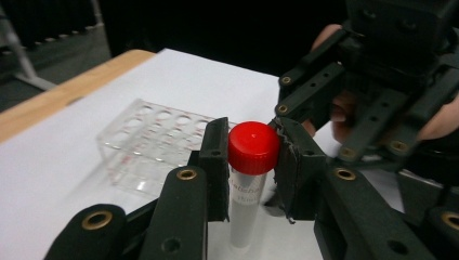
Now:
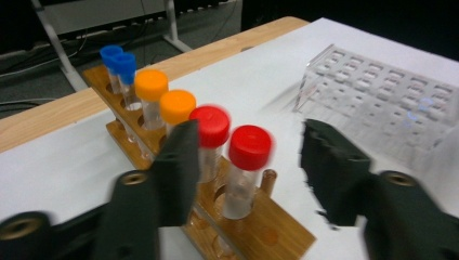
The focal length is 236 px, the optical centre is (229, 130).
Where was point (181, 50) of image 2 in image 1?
[42, 88]
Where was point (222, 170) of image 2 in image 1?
out of view
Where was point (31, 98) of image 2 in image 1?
out of view
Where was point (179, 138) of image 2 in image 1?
on the gripper
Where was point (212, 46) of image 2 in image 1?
[26, 105]
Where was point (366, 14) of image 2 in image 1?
[223, 32]
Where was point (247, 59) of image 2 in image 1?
[65, 120]
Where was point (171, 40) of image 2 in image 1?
[27, 79]
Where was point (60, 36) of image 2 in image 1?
out of view
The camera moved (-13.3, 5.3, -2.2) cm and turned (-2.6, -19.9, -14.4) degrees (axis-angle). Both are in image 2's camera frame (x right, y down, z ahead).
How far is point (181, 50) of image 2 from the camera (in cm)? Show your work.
Match in image 1: (42, 88)
Lens distortion: small
Corrected for the turn = (42, 88) rotated by (2.6, 19.9, 14.4) degrees = (162, 56)
Disparity in x = 162 − 181 = -19 px
Pixels from centre = 162 − 229 = -67 px
Depth = (focal length × move right − pixels from centre × move ahead) ÷ disparity = (236 × (-13.3) − (-67) × (-2.2)) ÷ (-19) = (-3138.8 − 147.4) ÷ (-19) = -3286.2 ÷ (-19) = 173.0 cm
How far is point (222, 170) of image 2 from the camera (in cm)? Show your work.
Match in image 1: out of view, so can't triangulate
Depth ≈ 15.1 cm
